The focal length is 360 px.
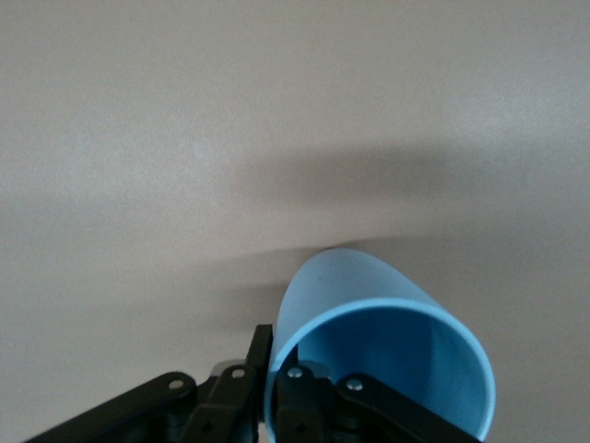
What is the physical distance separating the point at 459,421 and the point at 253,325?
12.6 centimetres

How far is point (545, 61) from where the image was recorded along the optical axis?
201 millimetres

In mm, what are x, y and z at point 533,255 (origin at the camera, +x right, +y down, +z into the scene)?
(145, 18, 218)

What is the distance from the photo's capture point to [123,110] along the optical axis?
200 mm

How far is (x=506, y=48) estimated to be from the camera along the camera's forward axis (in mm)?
200

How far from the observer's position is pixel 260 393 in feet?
0.407

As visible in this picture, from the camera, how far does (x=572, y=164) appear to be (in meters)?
0.210

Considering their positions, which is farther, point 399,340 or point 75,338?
point 75,338

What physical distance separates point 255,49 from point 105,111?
0.300 ft

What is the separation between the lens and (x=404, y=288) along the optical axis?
13.9 cm

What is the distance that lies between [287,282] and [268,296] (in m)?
0.014

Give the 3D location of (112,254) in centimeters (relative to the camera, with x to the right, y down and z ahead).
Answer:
(-11.1, 1.7, 21.2)

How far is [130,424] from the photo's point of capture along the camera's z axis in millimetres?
96

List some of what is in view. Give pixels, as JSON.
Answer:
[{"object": "blue cup", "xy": [369, 305]}]

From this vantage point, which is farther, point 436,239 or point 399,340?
point 436,239

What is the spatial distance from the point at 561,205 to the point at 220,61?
218 millimetres

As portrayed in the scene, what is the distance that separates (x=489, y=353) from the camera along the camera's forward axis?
22.7cm
